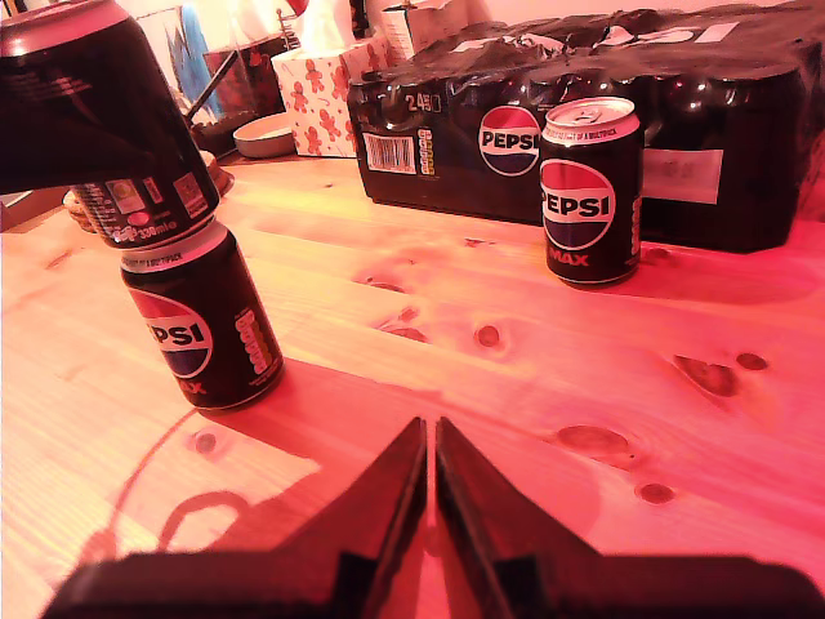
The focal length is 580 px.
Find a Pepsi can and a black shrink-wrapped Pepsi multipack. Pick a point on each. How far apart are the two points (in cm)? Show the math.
Pepsi can: pixel (591, 136), depth: about 35.4 cm
Black shrink-wrapped Pepsi multipack: pixel (723, 83), depth: about 37.1 cm
Offset in the image plane: about 9.6 cm
Depth offset = 37.1 - 35.4 = 1.7 cm
Total distance = sqrt(offset in the image plane^2 + depth offset^2) = sqrt(9.6^2 + 1.7^2) = 9.7 cm
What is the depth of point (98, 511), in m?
0.32
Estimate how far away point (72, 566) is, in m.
0.29
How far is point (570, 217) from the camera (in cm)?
38.6
